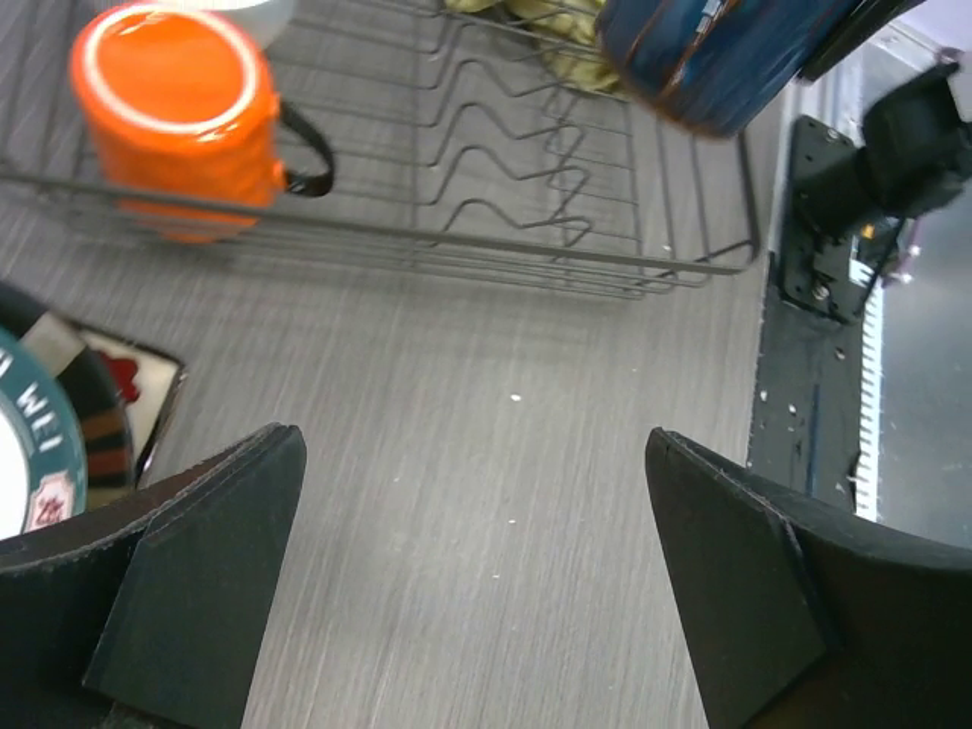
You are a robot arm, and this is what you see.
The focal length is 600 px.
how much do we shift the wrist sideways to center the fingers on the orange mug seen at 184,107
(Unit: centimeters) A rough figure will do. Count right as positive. -13
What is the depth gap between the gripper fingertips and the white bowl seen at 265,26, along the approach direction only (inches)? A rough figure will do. 10
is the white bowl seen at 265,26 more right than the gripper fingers no
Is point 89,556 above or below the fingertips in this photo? below
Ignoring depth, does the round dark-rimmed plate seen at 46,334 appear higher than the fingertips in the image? yes
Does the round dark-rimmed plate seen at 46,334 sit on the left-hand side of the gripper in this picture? yes
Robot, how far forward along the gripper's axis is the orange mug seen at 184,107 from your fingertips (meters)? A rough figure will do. 0.18
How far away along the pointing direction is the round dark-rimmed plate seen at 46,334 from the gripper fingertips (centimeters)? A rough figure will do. 12
